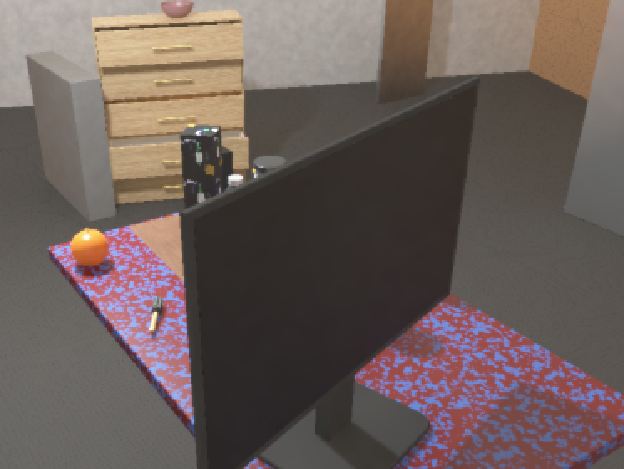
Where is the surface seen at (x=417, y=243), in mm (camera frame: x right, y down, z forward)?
(143, 14, 1010)

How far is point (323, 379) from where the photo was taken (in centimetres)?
90.6

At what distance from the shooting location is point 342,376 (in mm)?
945

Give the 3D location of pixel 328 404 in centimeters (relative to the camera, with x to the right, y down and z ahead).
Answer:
(2.2, 22.9, 96.9)

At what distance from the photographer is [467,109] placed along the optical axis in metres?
1.010

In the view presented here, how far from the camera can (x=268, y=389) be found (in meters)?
0.805

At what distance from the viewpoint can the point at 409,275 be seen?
1020mm

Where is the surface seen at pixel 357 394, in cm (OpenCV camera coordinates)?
(6.7, 24.2, 109.0)

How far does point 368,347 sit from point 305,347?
0.542 feet

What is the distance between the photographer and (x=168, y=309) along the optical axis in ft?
4.271

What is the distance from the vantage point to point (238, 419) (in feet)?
2.534

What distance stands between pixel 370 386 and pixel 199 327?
516 mm

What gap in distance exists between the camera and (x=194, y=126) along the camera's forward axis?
1.588 m

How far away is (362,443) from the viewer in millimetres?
997
